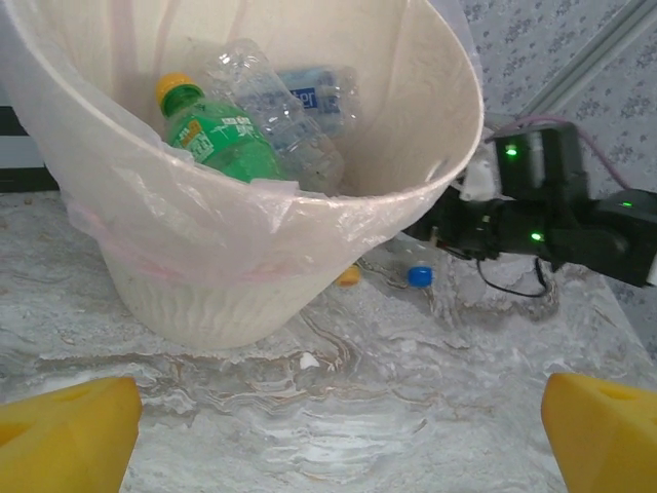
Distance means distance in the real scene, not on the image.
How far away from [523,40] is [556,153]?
1.622 feet

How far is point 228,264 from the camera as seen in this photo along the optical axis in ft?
0.578

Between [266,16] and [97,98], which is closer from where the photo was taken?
[97,98]

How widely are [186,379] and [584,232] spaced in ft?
1.265

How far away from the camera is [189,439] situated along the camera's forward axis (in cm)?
36.7

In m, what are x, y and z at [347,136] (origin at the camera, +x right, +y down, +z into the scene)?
(0.013, -0.105, 0.383)

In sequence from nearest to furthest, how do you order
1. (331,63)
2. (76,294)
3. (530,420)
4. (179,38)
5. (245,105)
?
(245,105) → (179,38) → (331,63) → (76,294) → (530,420)

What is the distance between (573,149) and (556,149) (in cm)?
2.0

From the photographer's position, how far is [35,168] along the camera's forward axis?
1.291 feet

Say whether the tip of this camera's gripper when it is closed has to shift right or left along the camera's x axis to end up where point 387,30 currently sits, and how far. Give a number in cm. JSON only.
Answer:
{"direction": "right", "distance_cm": 4.2}

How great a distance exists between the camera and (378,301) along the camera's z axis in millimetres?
514

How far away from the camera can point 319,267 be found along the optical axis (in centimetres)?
20.0

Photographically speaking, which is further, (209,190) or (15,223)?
(15,223)

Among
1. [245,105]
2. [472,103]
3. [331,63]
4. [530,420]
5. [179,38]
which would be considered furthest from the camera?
[530,420]

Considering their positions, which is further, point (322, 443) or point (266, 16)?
point (322, 443)

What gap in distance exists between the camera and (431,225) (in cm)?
45.8

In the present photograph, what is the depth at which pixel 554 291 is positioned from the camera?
0.648 meters

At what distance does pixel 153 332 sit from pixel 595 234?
413 millimetres

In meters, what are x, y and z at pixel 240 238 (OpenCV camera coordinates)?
(-0.037, -0.003, 0.161)

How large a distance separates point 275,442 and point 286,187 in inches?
12.44

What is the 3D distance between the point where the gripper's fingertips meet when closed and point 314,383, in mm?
359

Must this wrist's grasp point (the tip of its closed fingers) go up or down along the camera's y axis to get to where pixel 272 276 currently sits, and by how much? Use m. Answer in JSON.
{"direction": "up", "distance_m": 0.019}

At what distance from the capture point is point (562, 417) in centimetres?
8.6

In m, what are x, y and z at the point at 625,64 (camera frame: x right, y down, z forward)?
(0.539, -0.337, 0.735)

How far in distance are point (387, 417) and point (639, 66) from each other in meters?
0.760

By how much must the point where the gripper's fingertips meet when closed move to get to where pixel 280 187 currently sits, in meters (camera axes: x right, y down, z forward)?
(-0.022, -0.059, 0.069)

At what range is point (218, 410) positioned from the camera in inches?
15.22
